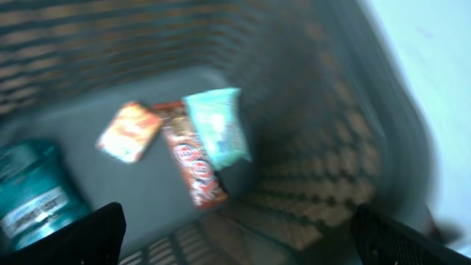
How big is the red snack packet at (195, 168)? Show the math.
Physical size ≈ 17.5 cm
Edge pixels: (164, 103), (213, 205)
Apparent size = √((213 − 164)² + (205 − 103)²) = 113 px
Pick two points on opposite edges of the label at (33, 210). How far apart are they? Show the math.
Physical size ≈ 2.6 cm
Edge pixels: (28, 201), (39, 221)
Apparent size = √((39 − 28)² + (221 − 201)²) = 23 px
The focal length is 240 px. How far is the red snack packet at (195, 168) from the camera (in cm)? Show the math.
Distance from the camera = focal length × physical size ÷ apparent size = 240 × 17.5 ÷ 113 = 37.2 cm
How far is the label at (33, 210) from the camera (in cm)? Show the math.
Distance from the camera = focal length × physical size ÷ apparent size = 240 × 2.6 ÷ 23 = 27.1 cm
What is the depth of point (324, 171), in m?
0.26
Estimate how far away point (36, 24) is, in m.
0.21
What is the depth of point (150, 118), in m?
0.35
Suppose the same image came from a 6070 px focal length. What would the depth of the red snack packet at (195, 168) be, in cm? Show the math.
Distance from the camera = focal length × physical size ÷ apparent size = 6070 × 17.5 ÷ 113 = 940.0 cm
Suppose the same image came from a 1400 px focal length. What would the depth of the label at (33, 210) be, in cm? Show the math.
Distance from the camera = focal length × physical size ÷ apparent size = 1400 × 2.6 ÷ 23 = 158.3 cm
